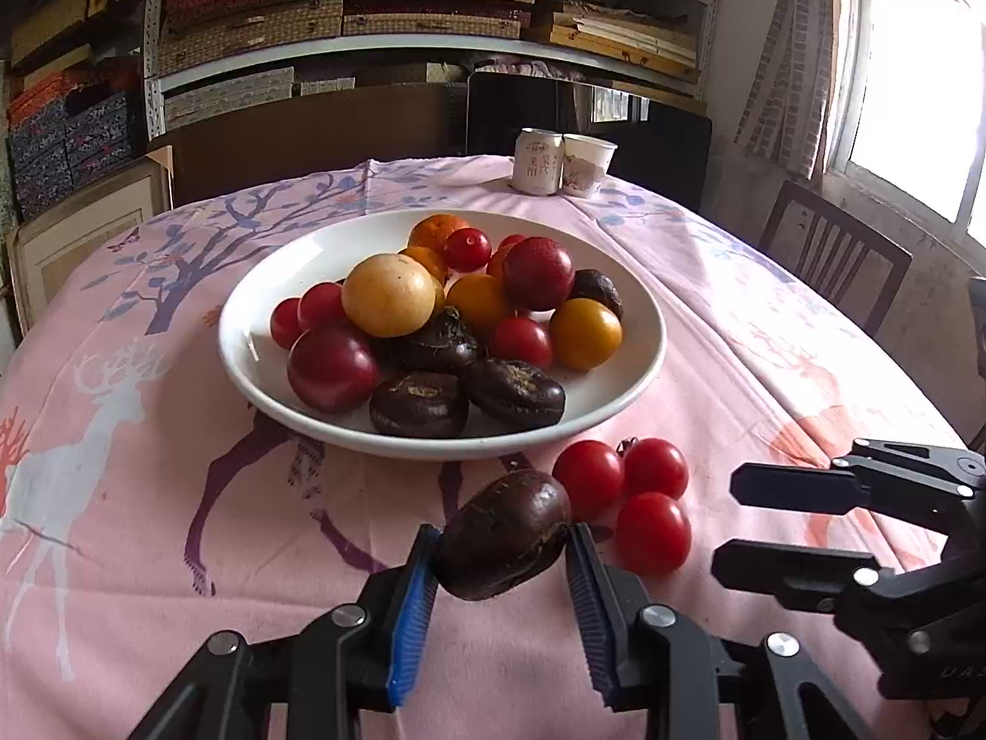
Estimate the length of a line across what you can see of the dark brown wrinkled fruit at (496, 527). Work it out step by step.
Real size: about 2.5 cm
Edges: (477, 494), (528, 579)
Size in the image = sqrt((528 - 477)^2 + (579 - 494)^2) = 99 px
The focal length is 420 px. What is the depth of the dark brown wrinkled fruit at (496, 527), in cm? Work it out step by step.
Depth = focal length * real size / size in the image = 420 * 2.5 / 99 = 10.6 cm
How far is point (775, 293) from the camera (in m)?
0.36
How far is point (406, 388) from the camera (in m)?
0.17
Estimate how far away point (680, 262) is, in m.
0.38
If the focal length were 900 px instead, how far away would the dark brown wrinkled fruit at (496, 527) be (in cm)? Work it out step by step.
Depth = focal length * real size / size in the image = 900 * 2.5 / 99 = 22.7 cm
